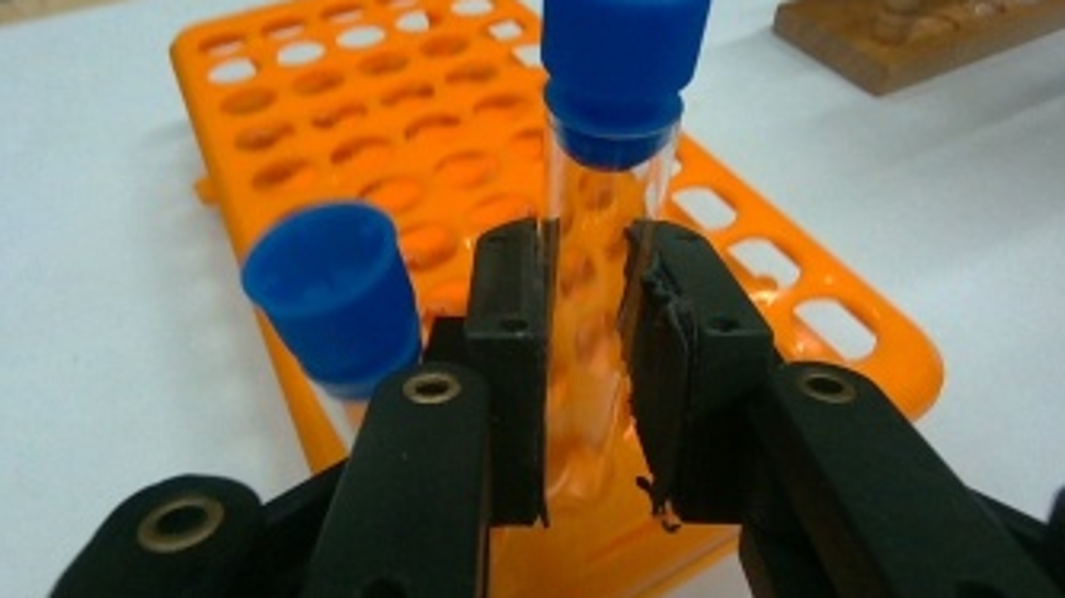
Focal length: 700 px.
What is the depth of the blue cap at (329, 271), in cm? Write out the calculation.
Actual size ~ 1.8 cm
Edge pixels: (289, 218), (402, 366)
Size in pixels = sqrt((402 - 289)**2 + (366 - 218)**2) = 186 px
Distance from the camera = focal length * actual size / size in pixels = 700 * 1.8 / 186 = 6.8 cm
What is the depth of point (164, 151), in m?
0.286
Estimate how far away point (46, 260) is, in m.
0.243
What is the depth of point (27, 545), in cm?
17.1
